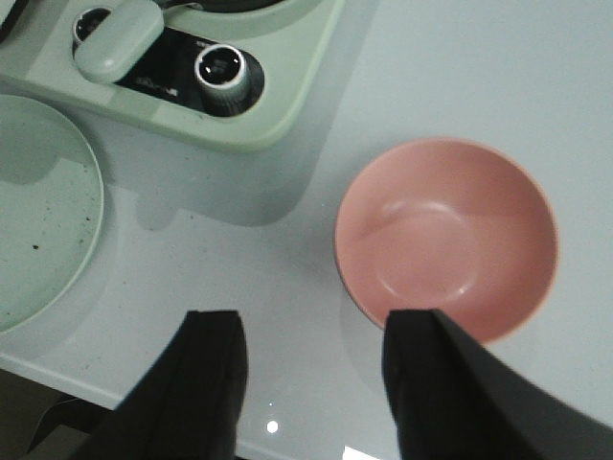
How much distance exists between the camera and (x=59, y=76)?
32.1 centimetres

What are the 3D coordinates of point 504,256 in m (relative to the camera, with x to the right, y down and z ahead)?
(0.135, 0.025, 0.320)

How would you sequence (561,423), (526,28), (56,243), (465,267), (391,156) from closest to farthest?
(561,423) → (391,156) → (465,267) → (56,243) → (526,28)

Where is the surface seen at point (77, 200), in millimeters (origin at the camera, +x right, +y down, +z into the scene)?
(-170, -14, 357)

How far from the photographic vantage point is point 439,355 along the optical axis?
94 mm

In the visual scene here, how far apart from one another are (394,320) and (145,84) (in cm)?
26.9

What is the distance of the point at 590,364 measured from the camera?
1.068ft

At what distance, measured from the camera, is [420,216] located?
336mm

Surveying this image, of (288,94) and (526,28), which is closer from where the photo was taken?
(288,94)

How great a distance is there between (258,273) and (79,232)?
13.6 centimetres

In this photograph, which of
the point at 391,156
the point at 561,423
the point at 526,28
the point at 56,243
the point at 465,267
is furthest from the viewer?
the point at 526,28

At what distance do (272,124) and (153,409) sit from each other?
249 millimetres

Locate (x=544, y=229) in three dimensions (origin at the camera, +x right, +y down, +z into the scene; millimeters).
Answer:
(150, 7, 296)

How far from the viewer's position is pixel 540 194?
0.957ft

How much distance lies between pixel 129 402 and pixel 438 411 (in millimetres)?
52

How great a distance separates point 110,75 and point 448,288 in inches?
10.03

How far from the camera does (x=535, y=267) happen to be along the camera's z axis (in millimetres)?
299

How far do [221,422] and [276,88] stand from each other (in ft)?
0.862

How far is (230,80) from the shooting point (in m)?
0.296

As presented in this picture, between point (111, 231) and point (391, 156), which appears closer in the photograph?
point (391, 156)

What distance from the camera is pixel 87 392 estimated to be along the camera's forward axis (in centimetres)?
32.9

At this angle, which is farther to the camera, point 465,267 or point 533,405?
point 465,267

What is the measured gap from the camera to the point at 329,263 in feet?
1.137
